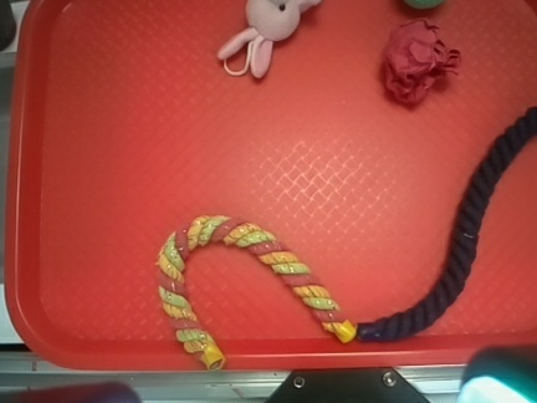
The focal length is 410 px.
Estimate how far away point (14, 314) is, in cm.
25.9
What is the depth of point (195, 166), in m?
0.28
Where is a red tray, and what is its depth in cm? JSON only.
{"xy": [122, 146], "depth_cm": 27.9}
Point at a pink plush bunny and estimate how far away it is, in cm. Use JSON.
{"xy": [274, 8], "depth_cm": 26.1}
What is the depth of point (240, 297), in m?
0.28
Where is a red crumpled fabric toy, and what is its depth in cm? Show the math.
Position in the image: (417, 61)
Endpoints: (384, 84), (439, 39)
Size in pixels = √((439 - 384)² + (84 - 39)²) = 71 px
Actual size ≈ 4.4 cm
Depth = focal length · actual size / size in pixels = 410 · 4.4 / 71 = 25.4 cm
